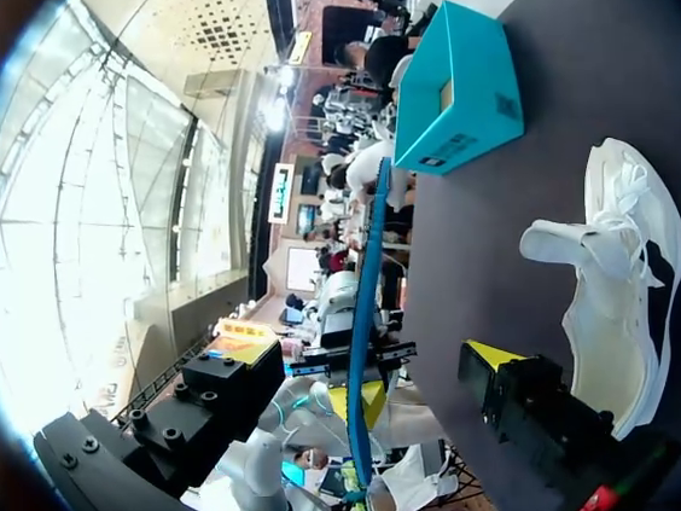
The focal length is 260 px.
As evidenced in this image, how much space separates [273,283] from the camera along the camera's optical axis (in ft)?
23.168

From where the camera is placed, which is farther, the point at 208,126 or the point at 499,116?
the point at 208,126

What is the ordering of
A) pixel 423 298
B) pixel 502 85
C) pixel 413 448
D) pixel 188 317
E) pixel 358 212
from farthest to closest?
1. pixel 188 317
2. pixel 358 212
3. pixel 413 448
4. pixel 423 298
5. pixel 502 85

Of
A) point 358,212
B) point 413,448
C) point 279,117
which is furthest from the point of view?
point 279,117

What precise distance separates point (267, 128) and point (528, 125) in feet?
23.867

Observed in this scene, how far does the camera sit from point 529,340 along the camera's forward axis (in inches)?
10.96

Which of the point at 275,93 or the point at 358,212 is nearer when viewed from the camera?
the point at 358,212

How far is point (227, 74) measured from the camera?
4686 millimetres

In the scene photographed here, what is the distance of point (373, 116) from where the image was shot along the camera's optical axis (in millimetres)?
4168

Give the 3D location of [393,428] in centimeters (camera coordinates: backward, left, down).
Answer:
(-87.6, -19.7, 73.0)

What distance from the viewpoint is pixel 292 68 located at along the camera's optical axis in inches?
204.40

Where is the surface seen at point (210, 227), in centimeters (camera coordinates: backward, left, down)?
(-602.3, 342.0, -70.3)

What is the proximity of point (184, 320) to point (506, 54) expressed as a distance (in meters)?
6.445

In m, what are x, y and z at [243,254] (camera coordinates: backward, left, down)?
(-6.896, 2.784, -0.029)

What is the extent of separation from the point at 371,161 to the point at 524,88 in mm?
2103

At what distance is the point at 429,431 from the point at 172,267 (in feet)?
19.186

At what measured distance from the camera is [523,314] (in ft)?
0.988

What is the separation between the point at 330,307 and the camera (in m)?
0.341

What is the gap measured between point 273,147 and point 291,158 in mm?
668

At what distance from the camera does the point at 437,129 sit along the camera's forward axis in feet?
1.239

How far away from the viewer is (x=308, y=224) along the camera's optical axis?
658.7 cm

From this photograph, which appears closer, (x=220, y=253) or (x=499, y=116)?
(x=499, y=116)

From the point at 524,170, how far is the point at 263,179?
7.193m
